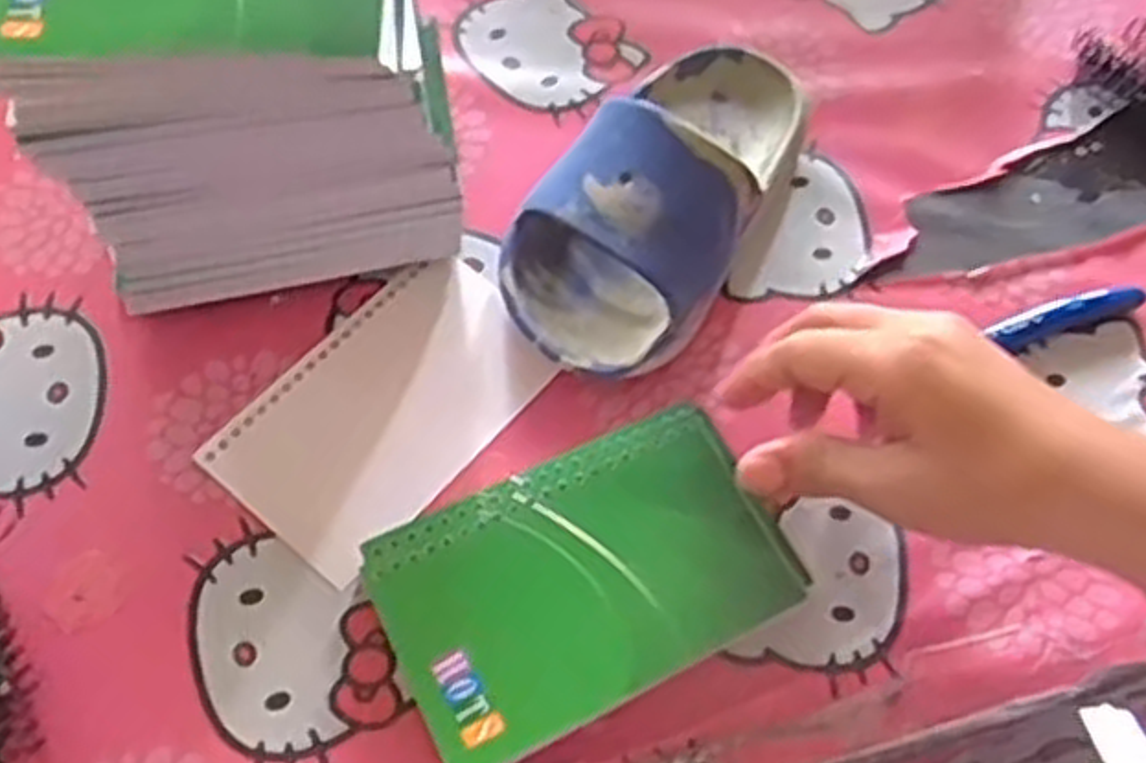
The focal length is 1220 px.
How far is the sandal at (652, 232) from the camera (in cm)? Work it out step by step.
Opposite edges: (752, 50), (557, 364)
Actual size ≈ 15.0 cm
Size in the image = √((752 − 557)² + (364 − 50)²) = 370 px
Distance = focal length × actual size ÷ size in the image = 1220 × 15.0 ÷ 370 = 49.5 cm
